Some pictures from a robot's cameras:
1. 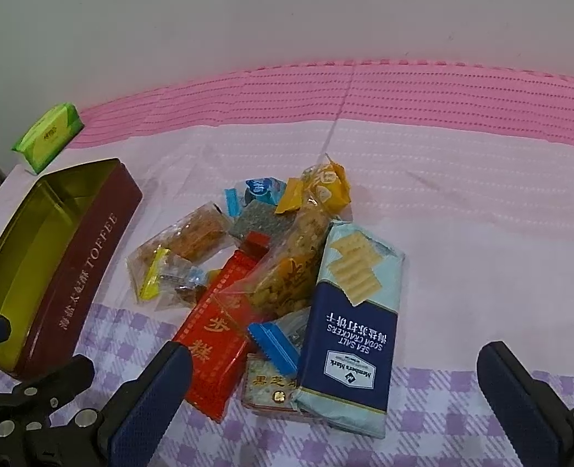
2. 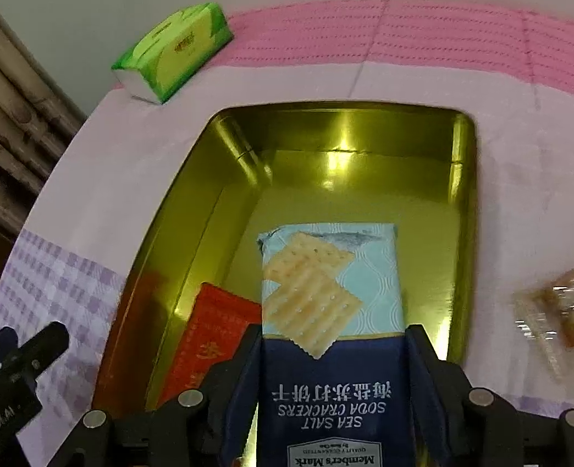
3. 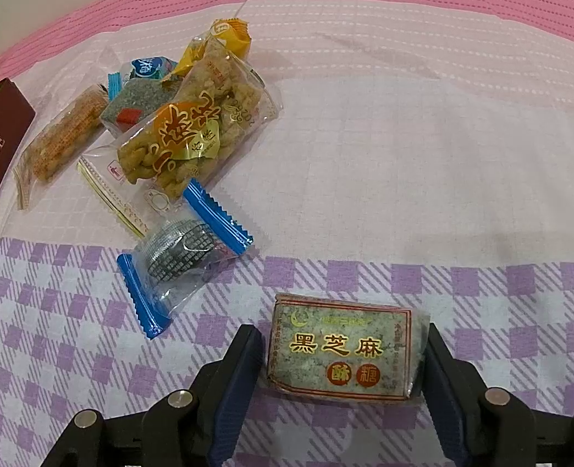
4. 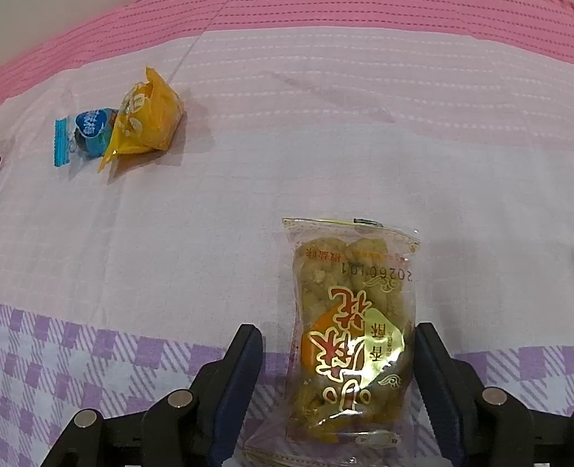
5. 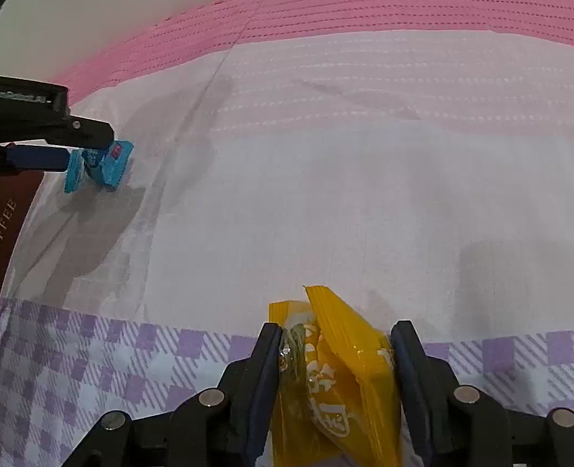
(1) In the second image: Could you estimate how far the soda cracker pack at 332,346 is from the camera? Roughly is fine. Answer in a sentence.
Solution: That's 11 cm.
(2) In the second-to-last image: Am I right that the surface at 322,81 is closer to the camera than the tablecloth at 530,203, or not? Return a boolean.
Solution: False
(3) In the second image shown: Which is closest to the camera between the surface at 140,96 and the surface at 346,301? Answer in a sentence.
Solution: Pretty sure it's the surface at 346,301.
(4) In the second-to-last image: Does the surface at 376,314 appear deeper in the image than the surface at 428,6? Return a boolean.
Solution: False
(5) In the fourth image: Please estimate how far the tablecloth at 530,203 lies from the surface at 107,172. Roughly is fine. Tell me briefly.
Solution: Roughly 24 cm.
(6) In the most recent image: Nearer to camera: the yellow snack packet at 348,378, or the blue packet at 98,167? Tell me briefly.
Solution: Should be the yellow snack packet.
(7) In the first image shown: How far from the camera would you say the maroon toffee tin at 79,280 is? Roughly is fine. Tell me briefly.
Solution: Somewhere near 23 cm.
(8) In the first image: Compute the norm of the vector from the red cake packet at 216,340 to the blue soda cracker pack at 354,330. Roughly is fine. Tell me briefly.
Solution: Around 8 cm.
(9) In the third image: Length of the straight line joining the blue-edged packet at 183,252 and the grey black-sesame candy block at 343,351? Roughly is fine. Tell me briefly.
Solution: About 7 cm apart.
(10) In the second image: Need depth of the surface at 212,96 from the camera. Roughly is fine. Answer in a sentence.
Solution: That's 32 cm.
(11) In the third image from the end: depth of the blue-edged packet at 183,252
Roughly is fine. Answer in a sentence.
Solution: The blue-edged packet at 183,252 sits about 13 cm away.
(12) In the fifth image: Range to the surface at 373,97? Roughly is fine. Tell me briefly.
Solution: Approximately 19 cm.
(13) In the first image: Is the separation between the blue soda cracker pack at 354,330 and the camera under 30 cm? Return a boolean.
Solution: True
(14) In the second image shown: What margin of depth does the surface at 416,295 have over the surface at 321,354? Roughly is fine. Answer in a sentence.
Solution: The surface at 416,295 is farther by 6 cm.
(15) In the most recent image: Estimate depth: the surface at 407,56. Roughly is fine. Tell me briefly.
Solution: Estimated at 21 cm.
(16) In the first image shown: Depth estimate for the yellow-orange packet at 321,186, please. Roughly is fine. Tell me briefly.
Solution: 24 cm from the camera.
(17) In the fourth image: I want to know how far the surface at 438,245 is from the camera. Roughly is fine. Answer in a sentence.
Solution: Its depth is about 13 cm.
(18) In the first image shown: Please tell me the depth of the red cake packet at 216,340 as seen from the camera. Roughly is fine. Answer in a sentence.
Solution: The camera is 18 cm from the red cake packet at 216,340.
